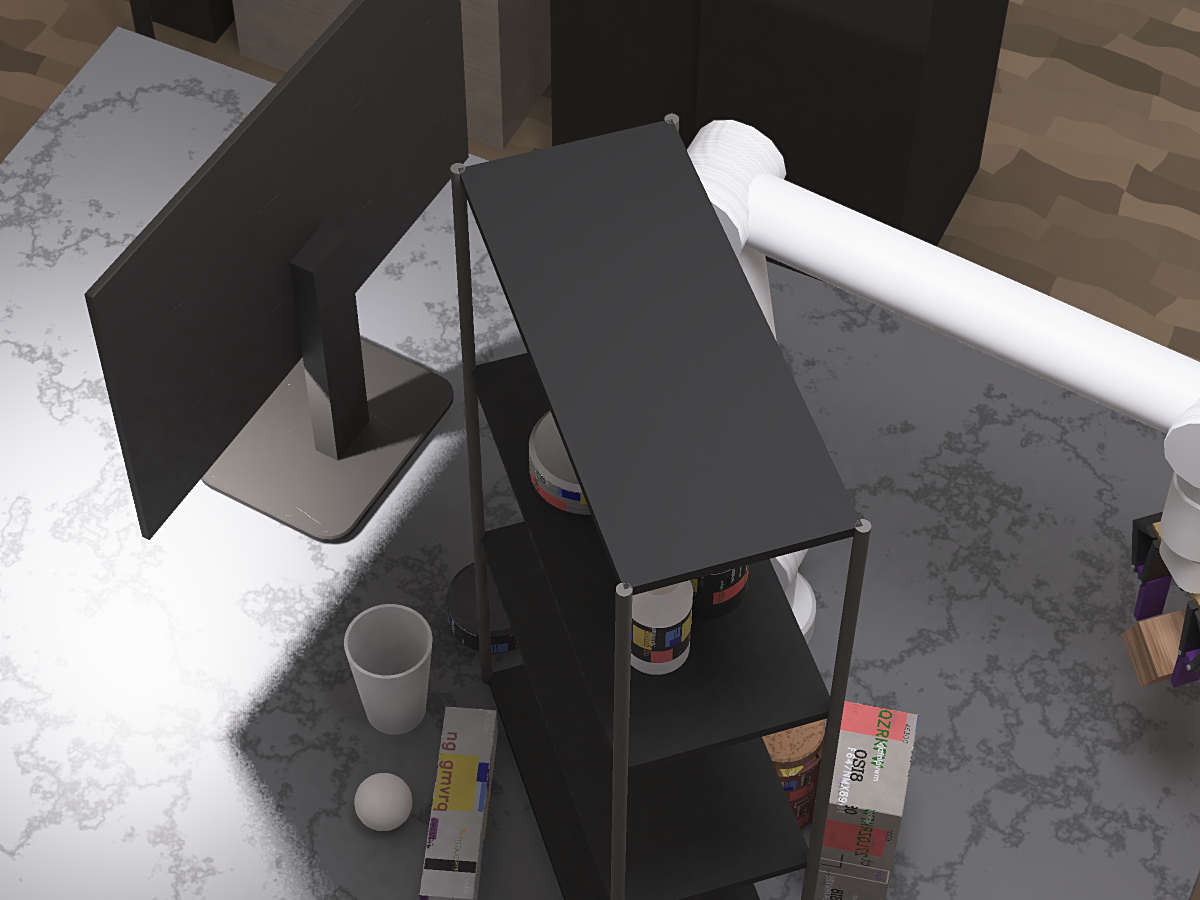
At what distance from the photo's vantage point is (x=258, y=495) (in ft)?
7.934

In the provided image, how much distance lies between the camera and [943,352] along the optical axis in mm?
2539

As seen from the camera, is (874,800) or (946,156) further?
(946,156)

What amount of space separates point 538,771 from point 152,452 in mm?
432

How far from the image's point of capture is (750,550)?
5.211ft

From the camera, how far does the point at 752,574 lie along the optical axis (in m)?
1.841

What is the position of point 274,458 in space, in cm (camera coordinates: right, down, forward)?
(-30.8, 0.8, 244.4)

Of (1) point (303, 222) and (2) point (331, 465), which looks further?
(2) point (331, 465)

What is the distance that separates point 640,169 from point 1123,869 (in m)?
0.807

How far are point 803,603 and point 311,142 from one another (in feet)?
1.963

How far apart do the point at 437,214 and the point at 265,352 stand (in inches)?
16.77

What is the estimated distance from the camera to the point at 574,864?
218.9 centimetres

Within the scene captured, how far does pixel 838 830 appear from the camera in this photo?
208.1cm

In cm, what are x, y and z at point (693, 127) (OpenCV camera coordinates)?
(13.2, -45.5, 364.8)

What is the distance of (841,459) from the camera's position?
245.9 centimetres

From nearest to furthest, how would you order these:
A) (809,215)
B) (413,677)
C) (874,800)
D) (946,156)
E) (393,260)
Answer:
(809,215), (874,800), (413,677), (393,260), (946,156)

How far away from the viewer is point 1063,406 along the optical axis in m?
2.499

